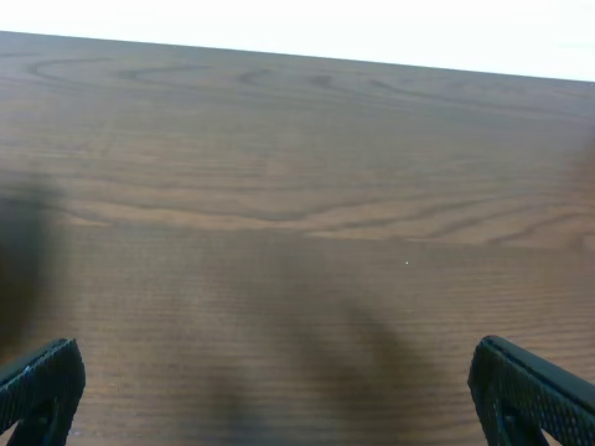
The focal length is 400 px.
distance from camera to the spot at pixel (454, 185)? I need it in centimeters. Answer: 37.3cm.
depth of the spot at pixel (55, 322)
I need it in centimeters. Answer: 21.9cm.
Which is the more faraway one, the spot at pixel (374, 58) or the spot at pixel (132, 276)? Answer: The spot at pixel (374, 58).
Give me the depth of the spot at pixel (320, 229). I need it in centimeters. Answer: 30.5cm.
